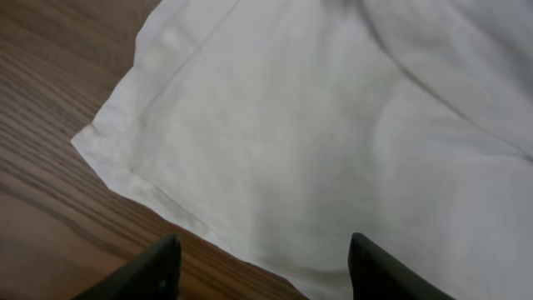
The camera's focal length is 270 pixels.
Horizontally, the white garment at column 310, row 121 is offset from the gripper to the right.
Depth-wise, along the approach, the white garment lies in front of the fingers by 5.6 in.
